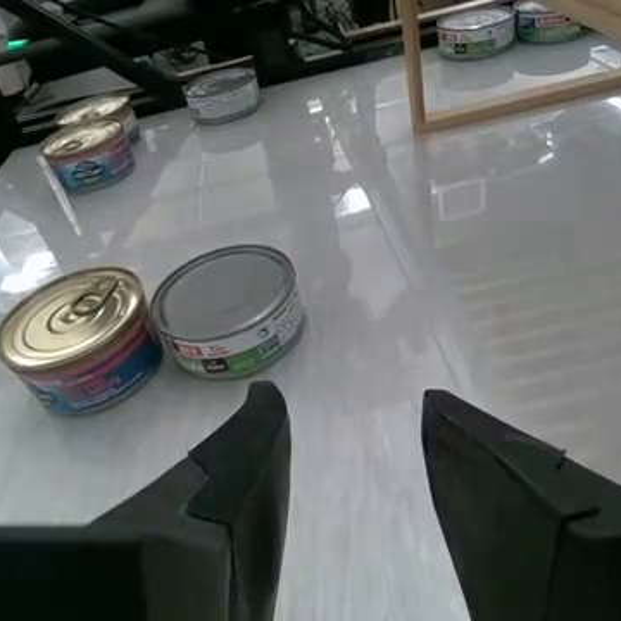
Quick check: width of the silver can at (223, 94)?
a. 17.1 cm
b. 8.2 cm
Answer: b.
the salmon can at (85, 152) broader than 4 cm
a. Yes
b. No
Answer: a.
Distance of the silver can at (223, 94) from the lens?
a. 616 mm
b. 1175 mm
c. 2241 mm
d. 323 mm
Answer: a.
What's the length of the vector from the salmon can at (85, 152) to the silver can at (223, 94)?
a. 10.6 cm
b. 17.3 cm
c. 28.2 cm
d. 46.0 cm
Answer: b.
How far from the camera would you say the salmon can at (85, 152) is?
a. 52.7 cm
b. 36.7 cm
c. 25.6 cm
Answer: a.
